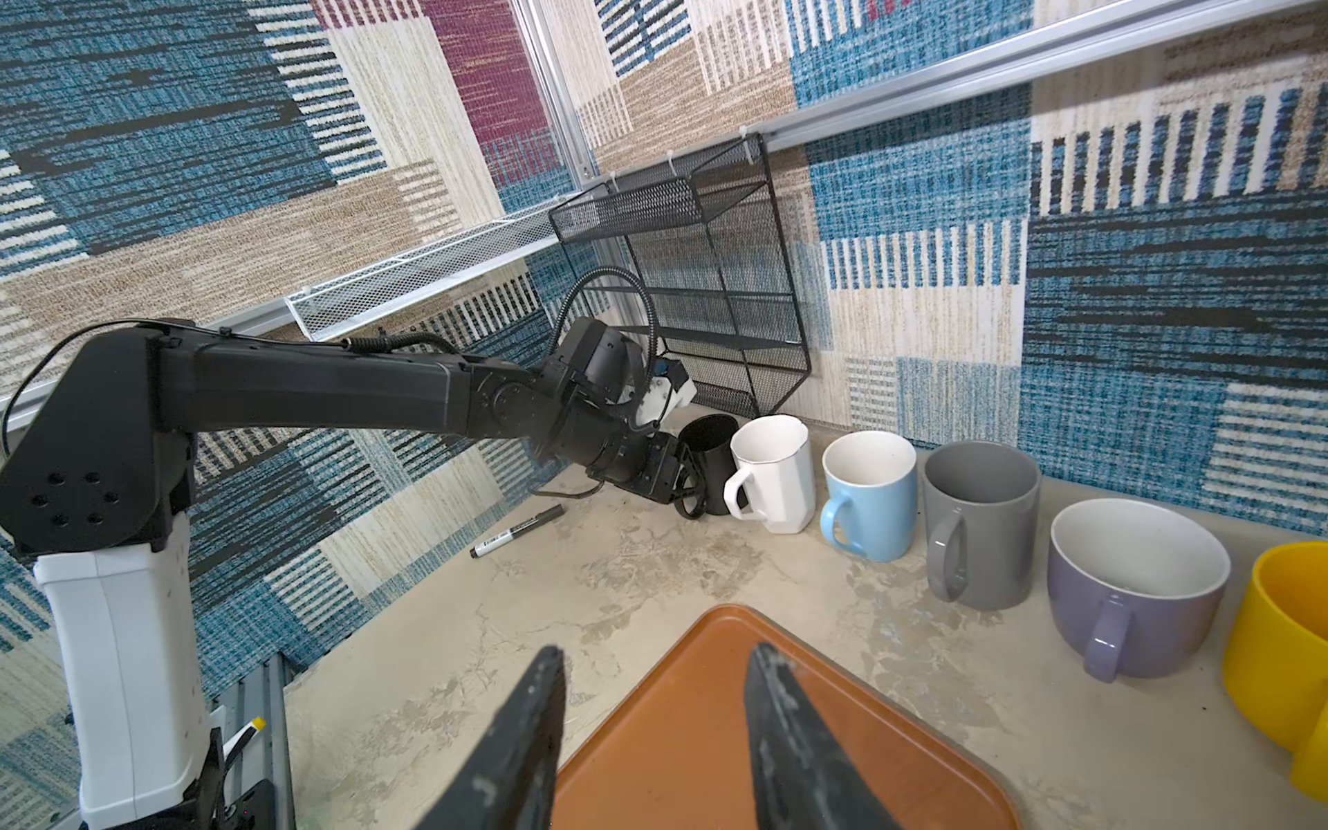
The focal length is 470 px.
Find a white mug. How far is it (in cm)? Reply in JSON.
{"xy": [763, 442], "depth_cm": 54.6}
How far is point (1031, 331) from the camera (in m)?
0.473
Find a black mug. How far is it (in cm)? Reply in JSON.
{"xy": [712, 454], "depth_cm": 55.8}
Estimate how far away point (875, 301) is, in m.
0.579
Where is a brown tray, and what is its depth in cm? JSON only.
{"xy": [661, 770], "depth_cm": 37.7}
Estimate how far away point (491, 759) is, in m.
0.065
